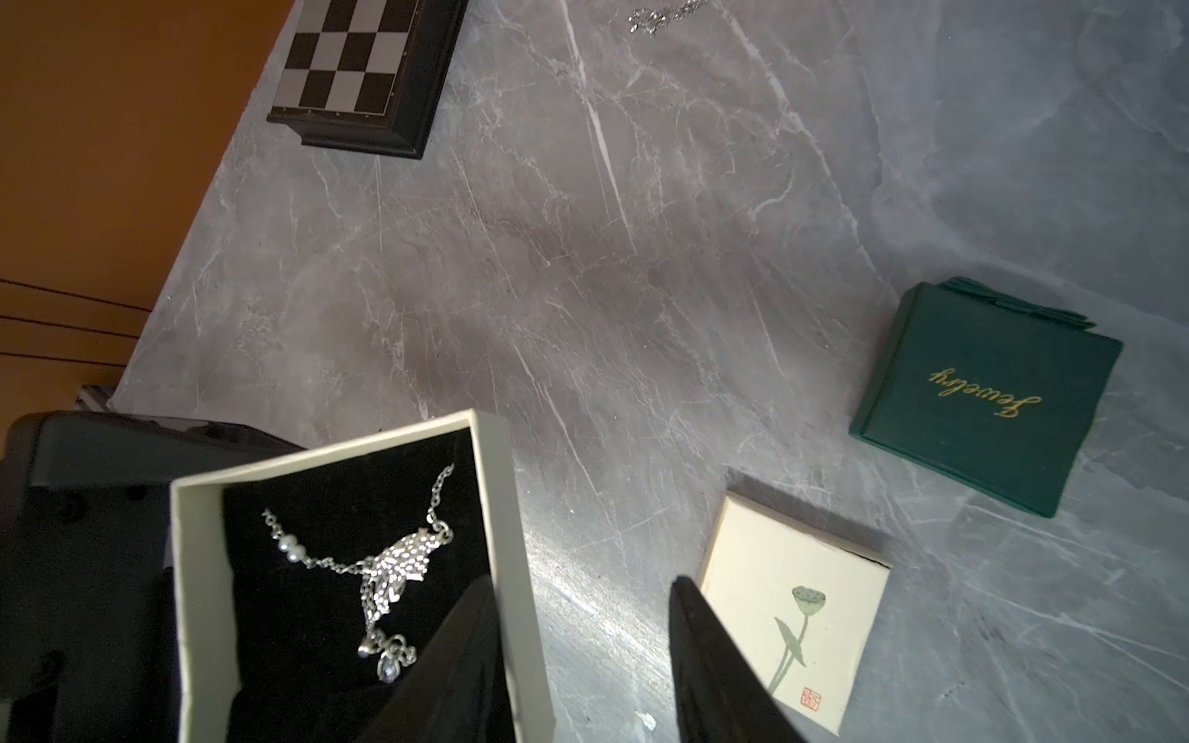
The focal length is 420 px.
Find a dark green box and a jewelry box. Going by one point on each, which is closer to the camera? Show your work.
Dark green box: at (993, 369), depth: about 20.9 cm
Jewelry box: at (270, 615), depth: about 11.4 cm
Depths: 11.4 < 20.9
Closer: jewelry box
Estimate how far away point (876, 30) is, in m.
0.28
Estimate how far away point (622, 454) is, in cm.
29.5
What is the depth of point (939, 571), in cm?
23.4
